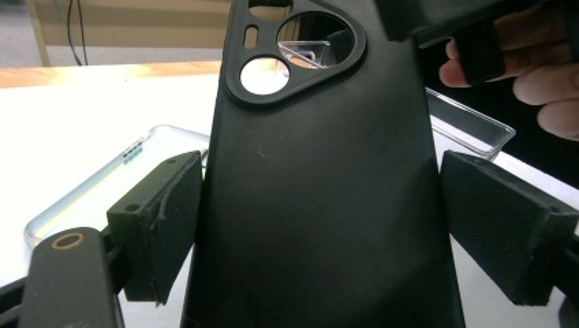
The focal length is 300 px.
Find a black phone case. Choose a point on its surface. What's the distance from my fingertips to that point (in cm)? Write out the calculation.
Where the fingertips would meet: at (316, 181), depth ≈ 11.2 cm
Black phone case: at (324, 254), depth ≈ 7.5 cm
Ahead = object depth - fingertip depth = 7.5 - 11.2 = -3.7 cm
Right of the fingertips ≈ -0.2 cm
Down from the fingertips ≈ 1.7 cm
Total distance = √(ahead² + right² + down²) = √((-3.7)² + (-0.2)² + 1.7²) = 4.1 cm
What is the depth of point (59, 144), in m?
0.24
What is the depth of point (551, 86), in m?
0.13
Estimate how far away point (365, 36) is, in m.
0.10
